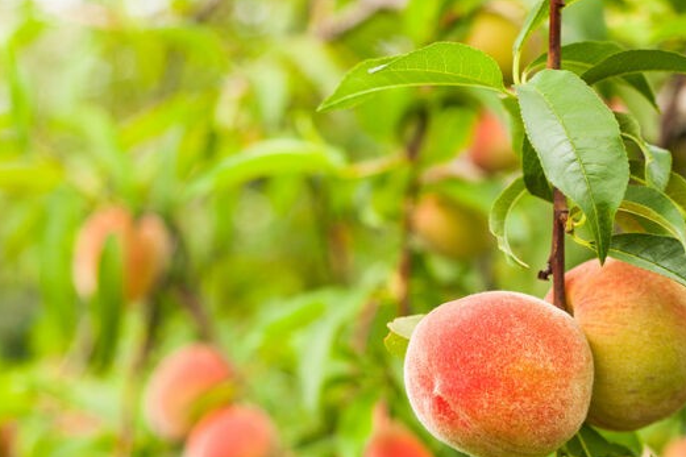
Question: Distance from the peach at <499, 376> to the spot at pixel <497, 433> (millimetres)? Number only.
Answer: 22

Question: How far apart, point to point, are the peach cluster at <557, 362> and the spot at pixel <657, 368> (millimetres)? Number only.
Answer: 45

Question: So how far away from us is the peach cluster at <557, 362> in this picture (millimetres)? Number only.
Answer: 576

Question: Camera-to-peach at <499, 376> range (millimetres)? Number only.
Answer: 578

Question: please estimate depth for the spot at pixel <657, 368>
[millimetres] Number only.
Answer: 598

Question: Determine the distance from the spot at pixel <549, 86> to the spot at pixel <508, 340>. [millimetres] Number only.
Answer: 92

